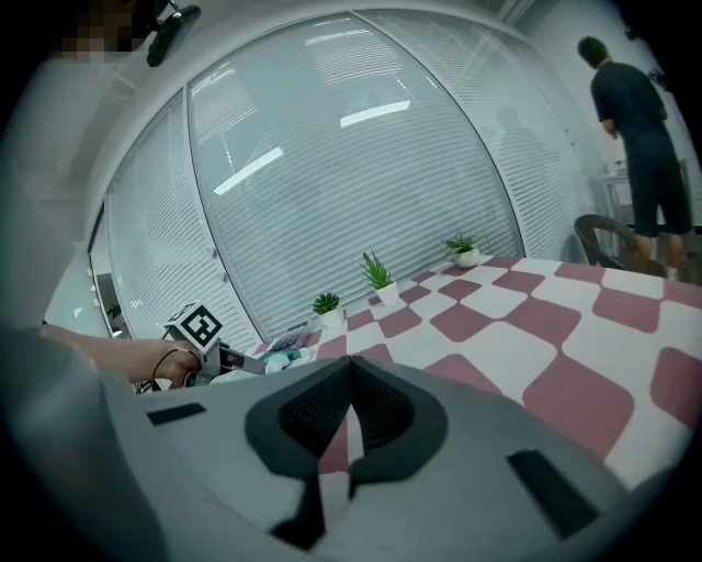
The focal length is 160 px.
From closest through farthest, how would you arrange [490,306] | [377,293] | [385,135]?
[490,306], [377,293], [385,135]

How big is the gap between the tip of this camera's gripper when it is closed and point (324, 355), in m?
0.22

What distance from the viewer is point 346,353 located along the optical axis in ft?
0.88

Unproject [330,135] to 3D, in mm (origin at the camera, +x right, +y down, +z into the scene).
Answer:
(-70, -474, 449)

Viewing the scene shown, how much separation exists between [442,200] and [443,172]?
0.329ft

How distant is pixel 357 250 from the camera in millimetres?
509

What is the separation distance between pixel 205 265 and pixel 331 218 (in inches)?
20.56

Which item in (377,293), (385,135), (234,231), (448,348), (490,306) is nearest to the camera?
(448,348)

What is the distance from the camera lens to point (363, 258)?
512 millimetres

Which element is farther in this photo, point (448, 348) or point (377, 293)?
point (377, 293)

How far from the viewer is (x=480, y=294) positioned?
23.6 cm

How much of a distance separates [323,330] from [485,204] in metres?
0.69

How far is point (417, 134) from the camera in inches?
17.34

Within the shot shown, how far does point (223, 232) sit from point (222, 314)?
316 millimetres

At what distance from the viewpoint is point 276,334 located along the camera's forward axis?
0.56 meters

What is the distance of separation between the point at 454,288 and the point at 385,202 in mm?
329

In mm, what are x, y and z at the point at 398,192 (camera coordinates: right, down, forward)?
(148, -269, 478)

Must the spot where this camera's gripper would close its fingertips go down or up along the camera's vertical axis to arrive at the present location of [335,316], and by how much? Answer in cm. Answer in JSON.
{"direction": "down", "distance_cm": 4.1}

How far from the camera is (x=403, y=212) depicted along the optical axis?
0.49 meters

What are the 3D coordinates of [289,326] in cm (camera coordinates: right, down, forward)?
(-22.2, 17.2, 55.1)

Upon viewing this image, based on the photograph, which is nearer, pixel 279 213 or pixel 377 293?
pixel 377 293

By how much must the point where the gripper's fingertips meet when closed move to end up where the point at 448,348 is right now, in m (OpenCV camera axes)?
(0.124, 0.033, 0.069)

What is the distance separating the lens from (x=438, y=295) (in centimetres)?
31.3

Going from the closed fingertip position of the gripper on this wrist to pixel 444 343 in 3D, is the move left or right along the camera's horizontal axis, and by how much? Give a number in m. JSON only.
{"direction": "right", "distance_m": 0.126}

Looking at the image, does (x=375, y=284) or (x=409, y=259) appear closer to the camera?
(x=375, y=284)

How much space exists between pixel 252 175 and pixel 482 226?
828mm

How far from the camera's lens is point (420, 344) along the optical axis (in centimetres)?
20.9
